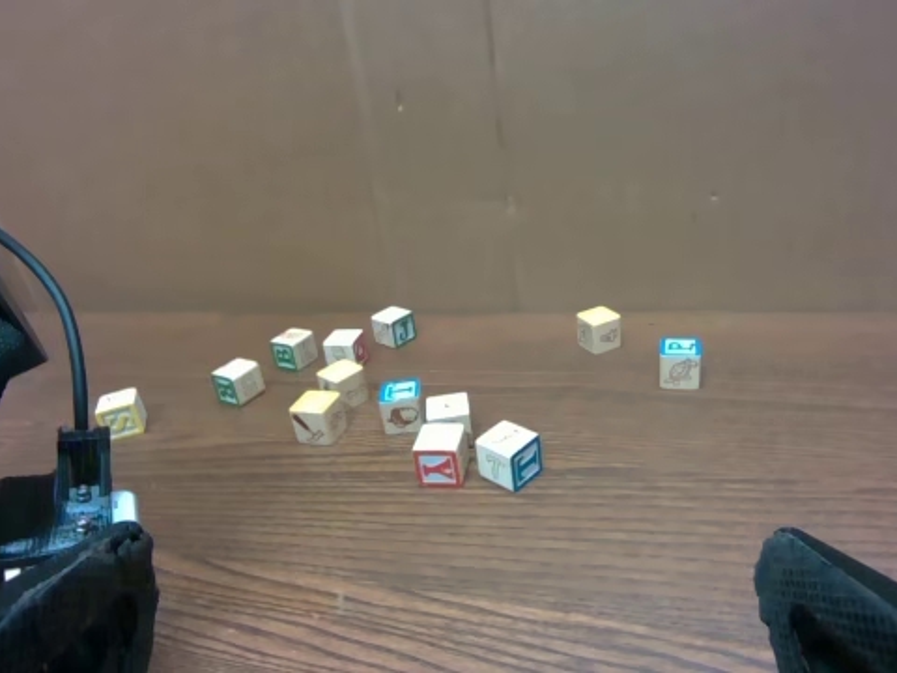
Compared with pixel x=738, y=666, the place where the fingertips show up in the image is higher.
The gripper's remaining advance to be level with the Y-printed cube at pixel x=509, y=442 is 25.2 cm.
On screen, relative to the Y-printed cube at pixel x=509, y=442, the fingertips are lower.
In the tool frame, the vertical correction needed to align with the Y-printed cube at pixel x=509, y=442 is 15.2 cm down.
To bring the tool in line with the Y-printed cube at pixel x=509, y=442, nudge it right.
